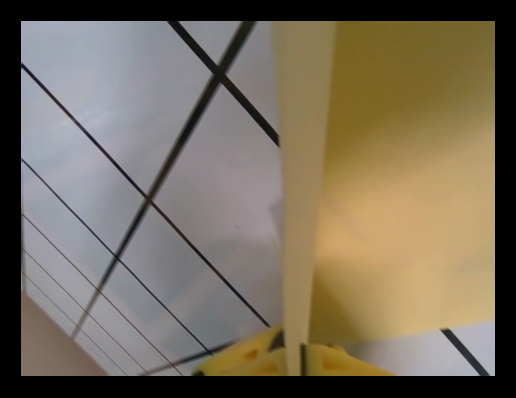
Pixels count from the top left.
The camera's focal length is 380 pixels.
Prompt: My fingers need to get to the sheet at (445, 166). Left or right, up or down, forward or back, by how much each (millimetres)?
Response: 40 mm right, 41 mm up, 32 mm forward

